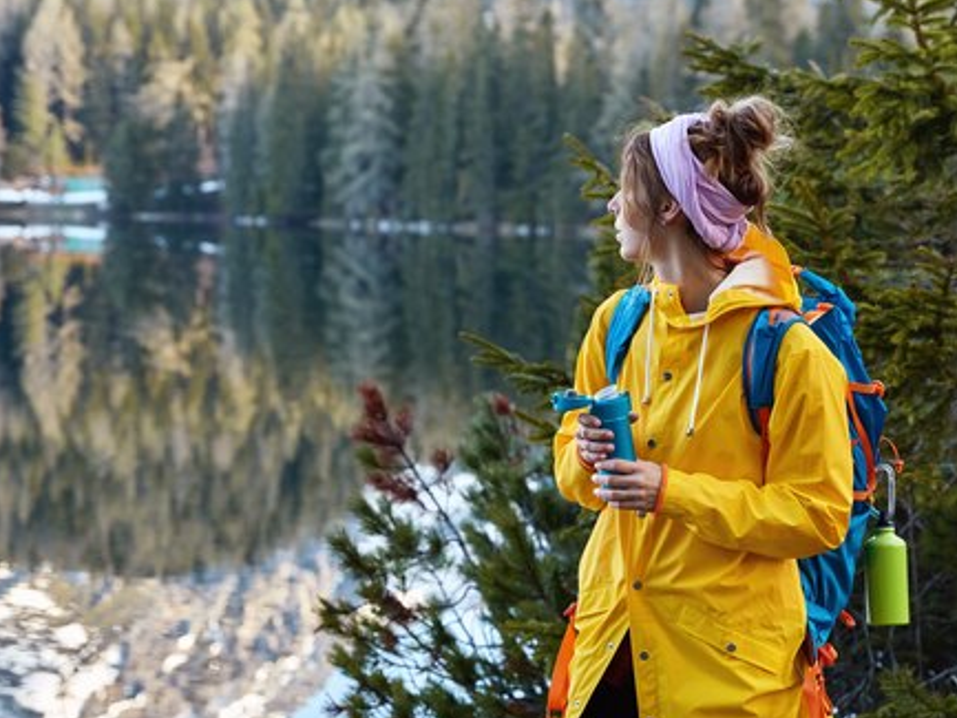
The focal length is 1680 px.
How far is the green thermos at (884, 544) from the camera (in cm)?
308.8
